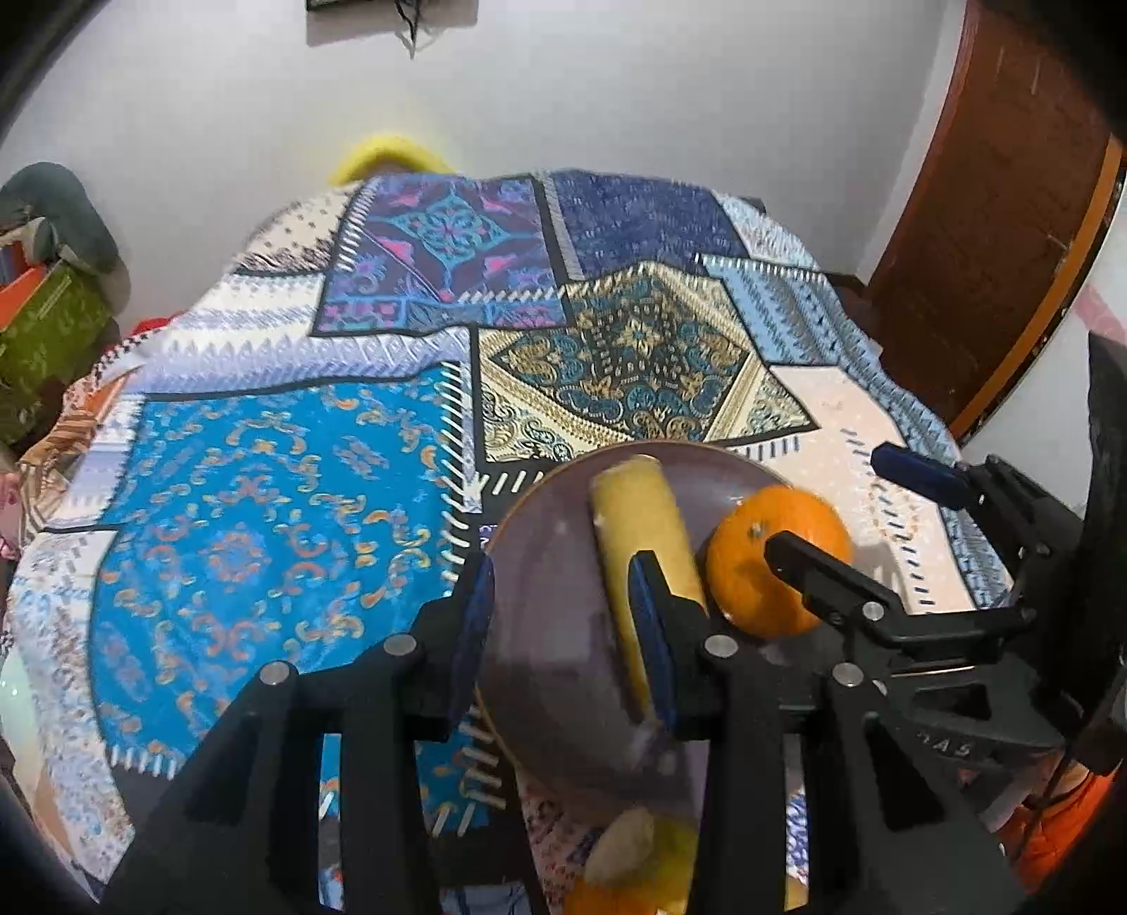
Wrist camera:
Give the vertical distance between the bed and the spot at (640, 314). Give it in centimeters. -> Its height is 1.9 centimetres.
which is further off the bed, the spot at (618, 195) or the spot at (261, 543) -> The spot at (618, 195) is higher.
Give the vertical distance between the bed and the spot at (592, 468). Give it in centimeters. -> Its height is 1.6 centimetres.
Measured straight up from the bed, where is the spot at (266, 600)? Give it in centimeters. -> Its height is 0.0 centimetres.
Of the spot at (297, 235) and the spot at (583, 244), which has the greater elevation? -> The spot at (297, 235) is higher.
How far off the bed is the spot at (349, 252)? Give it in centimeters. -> It's 3.1 centimetres up.
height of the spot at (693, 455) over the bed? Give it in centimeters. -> Its height is 2.0 centimetres.
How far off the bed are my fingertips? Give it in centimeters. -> The drop is 6.3 centimetres.
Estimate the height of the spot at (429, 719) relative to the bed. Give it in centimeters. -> It's 10.9 centimetres up.
